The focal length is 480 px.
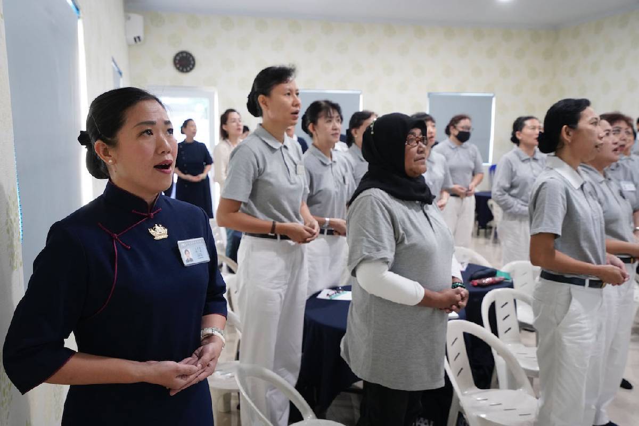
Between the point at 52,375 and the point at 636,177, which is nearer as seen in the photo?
the point at 52,375

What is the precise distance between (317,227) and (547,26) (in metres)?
7.70

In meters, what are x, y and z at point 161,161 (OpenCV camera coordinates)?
(-0.35, -0.11, 1.04)

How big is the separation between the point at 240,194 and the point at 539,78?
7.75 metres

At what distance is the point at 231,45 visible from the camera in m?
7.40

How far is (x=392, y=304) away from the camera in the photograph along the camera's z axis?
1593mm

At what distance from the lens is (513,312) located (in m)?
2.59

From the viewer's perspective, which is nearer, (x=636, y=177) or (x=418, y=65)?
(x=636, y=177)

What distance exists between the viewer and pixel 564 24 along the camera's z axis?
7.95 meters

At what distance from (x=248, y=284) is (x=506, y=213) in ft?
9.66

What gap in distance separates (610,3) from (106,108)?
7817mm

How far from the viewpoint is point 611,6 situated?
6848mm

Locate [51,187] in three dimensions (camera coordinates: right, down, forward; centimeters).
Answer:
(-88, -8, 157)

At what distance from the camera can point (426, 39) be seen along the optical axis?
790 centimetres

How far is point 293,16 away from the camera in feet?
24.5

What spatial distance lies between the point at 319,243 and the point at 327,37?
5.71 metres

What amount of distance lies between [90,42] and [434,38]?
6.22 metres

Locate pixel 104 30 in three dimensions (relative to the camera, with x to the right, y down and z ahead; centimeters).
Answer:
(-174, -148, 387)

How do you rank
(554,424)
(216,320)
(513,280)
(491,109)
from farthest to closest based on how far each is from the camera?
(491,109) → (513,280) → (554,424) → (216,320)

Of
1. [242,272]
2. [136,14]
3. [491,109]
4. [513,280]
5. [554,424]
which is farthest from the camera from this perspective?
[491,109]

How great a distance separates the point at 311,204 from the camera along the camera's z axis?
2930mm

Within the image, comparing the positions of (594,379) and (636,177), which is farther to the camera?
(636,177)

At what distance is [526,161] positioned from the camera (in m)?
4.36
